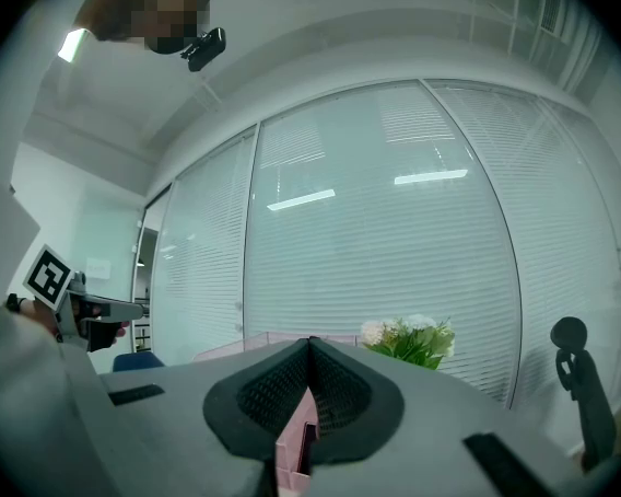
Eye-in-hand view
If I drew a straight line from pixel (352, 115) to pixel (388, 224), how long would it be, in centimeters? About 66.4 cm.
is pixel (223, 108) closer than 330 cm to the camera Yes.
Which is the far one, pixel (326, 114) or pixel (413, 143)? Pixel (326, 114).
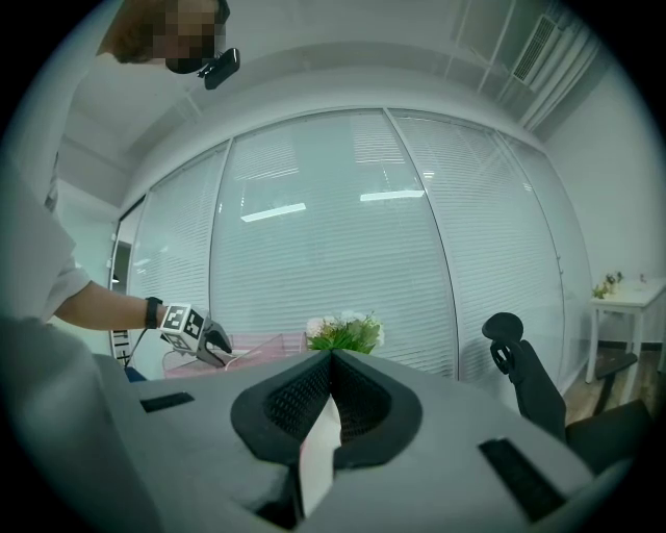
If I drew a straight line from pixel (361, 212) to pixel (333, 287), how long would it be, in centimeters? About 34.1 cm.
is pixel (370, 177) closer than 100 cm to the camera Yes.
